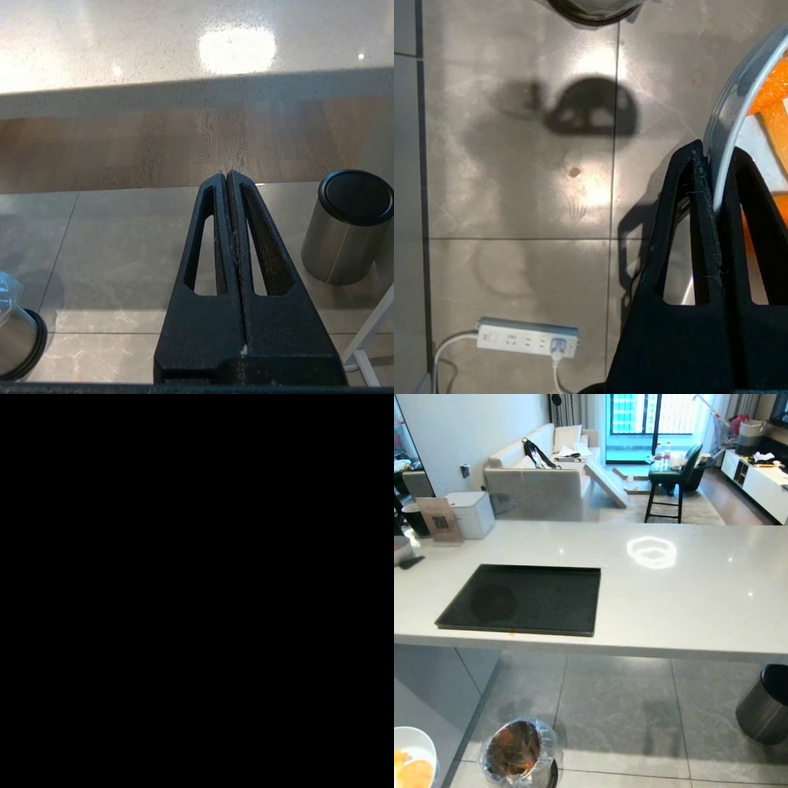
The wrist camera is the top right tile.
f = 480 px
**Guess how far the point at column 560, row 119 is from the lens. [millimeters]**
Depth: 986 mm.

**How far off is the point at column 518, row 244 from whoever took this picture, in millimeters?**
Its depth is about 1047 mm.

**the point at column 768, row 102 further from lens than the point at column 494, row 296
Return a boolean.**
False

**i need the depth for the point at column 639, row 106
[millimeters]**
Close to 984 mm.

